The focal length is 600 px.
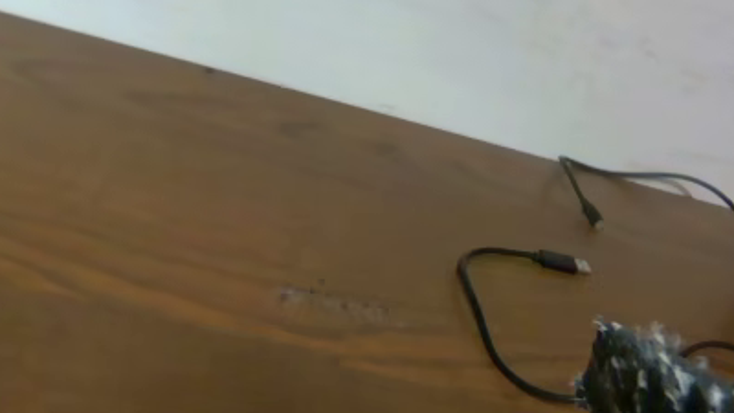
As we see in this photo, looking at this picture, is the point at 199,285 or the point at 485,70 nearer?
the point at 199,285

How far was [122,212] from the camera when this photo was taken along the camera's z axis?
37.0cm

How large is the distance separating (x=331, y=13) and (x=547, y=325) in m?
0.342

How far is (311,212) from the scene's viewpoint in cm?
44.2

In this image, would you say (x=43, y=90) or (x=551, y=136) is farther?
(x=551, y=136)

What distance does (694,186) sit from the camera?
2.294 ft

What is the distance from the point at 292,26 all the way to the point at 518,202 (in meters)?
0.271

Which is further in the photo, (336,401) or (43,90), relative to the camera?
(43,90)

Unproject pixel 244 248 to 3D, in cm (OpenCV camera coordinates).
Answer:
(-8.0, 2.7, 38.3)

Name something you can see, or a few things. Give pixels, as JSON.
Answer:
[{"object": "black cable", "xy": [470, 294]}]

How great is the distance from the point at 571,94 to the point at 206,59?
0.373 metres

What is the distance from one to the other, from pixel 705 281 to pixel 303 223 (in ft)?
1.165

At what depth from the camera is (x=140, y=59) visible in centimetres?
55.7

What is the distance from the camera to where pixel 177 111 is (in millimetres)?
499

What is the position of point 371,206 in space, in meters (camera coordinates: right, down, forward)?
(0.002, 0.000, 0.478)

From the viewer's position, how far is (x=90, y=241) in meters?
0.339

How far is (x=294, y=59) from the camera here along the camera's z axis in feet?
1.960

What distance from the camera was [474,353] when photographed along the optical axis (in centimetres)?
37.7
